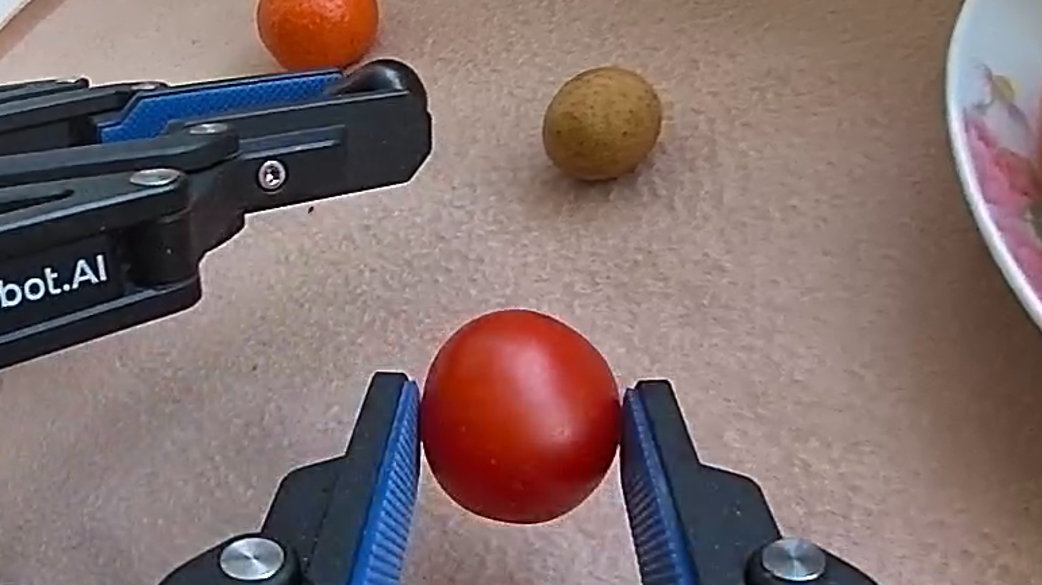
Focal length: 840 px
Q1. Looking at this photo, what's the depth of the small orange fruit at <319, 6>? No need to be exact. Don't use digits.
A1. Two hundred fifty-nine millimetres

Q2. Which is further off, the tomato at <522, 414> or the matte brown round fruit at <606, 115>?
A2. The matte brown round fruit

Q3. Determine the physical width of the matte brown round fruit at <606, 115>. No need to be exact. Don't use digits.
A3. Twenty-eight millimetres

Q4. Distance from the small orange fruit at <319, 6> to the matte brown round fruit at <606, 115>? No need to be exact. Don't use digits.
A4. One hundred thirteen millimetres

